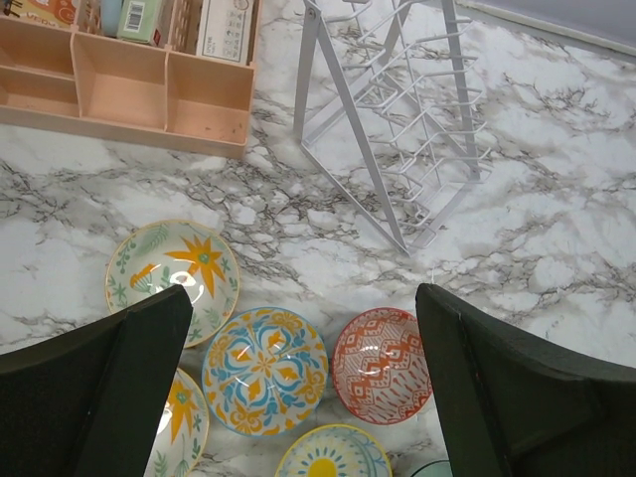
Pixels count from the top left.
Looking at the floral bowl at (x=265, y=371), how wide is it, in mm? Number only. 120
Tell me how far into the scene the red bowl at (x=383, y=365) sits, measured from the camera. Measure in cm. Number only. 44.7
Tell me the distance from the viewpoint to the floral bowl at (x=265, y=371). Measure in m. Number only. 0.416
